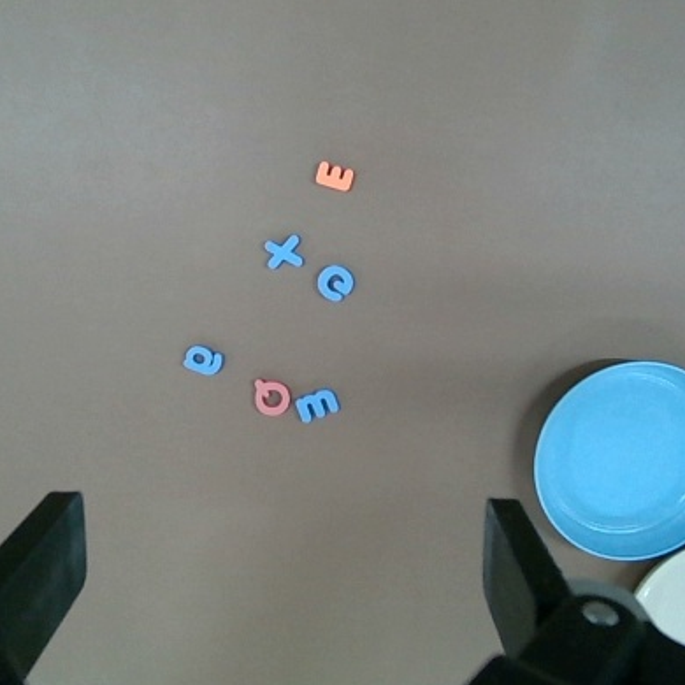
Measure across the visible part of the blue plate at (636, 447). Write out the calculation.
Actual span ≈ 19.4 cm
Edges: (636, 362), (636, 559)
Span in the image = 559 - 362 = 197 px
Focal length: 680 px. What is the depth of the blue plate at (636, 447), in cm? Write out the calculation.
Depth = focal length * actual span / span in the image = 680 * 19.4 / 197 = 67.0 cm
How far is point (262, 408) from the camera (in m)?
0.645
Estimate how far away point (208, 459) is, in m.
0.653
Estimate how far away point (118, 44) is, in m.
0.608
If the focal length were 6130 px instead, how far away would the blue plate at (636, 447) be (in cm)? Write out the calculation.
Depth = focal length * actual span / span in the image = 6130 * 19.4 / 197 = 603.7 cm
